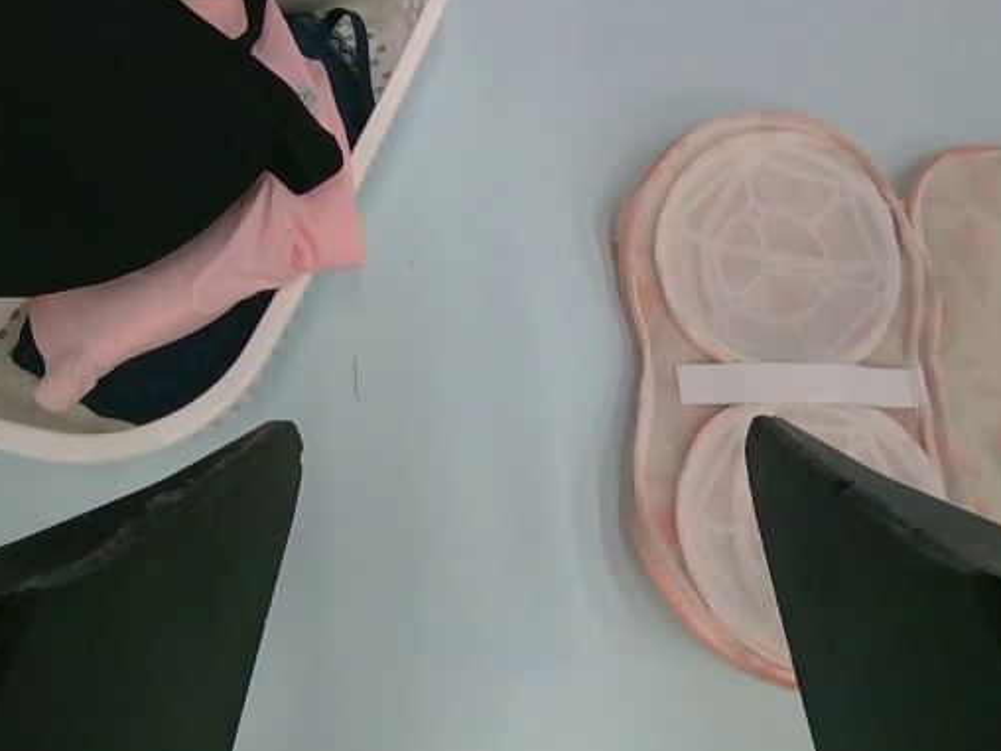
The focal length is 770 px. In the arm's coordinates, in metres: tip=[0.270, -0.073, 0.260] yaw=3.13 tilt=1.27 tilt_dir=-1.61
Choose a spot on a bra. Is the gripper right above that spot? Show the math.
Bra: pixel (71, 83)
Spot straight below the gripper: (480, 569)
Gap right in the picture: about -0.161 m
Gap up in the picture: about 0.159 m
Picture right, in the arm's axes = (cos(yaw), sin(yaw)) = (cos(3.13), sin(3.13)) = (-1.000, 0.012)
Picture up, in the arm's axes = (-sin(yaw), cos(yaw)) = (-0.012, -1.000)
Move = gap right * picture right + gap up * picture up = -0.161 * (-1.000, 0.012) + 0.159 * (-0.012, -1.000) = (0.159, -0.161) m
Target = tip + move = (0.270, -0.073) + (0.159, -0.161) = (0.429, -0.234) m
Distance to move = sqrt(0.159^2 + (-0.161)^2) = 0.226 m
Lined up (within 0.02 m)? 0.226 >= 0.02, so no
